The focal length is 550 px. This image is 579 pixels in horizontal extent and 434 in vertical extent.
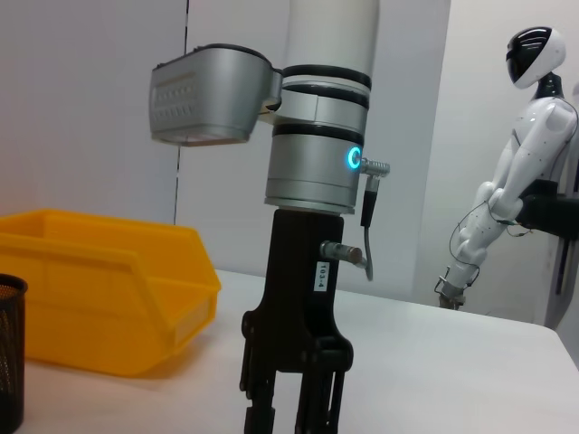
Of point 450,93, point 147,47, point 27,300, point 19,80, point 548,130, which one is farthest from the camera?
point 450,93

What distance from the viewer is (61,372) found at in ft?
1.649

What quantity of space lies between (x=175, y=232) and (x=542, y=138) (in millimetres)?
1515

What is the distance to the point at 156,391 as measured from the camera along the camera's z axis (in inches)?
19.05

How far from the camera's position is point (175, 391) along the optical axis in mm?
487

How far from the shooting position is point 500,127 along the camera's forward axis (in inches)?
93.79

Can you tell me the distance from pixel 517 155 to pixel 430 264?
85.3 cm

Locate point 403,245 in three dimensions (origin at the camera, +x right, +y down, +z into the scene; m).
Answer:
(0.181, 0.040, 0.835)

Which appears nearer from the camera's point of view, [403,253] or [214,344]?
[214,344]

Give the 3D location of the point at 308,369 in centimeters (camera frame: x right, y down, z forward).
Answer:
(1.3, 7.9, 29.0)

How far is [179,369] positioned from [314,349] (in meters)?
0.280

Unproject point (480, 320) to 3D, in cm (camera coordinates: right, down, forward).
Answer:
(27.3, 14.1, 76.7)

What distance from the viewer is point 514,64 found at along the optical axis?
6.391 feet

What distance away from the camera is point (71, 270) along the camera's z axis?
0.486 metres

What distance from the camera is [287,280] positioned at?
0.985ft

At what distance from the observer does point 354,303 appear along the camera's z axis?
2.595ft

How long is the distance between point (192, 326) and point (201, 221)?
0.408 m

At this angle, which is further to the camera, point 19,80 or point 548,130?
point 548,130

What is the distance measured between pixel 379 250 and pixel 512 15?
74.65 inches

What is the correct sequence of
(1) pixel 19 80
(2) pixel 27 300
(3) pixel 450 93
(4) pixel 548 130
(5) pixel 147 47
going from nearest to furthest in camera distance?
1. (2) pixel 27 300
2. (1) pixel 19 80
3. (5) pixel 147 47
4. (4) pixel 548 130
5. (3) pixel 450 93

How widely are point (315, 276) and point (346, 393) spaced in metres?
0.252

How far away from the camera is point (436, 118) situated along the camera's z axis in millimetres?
2447
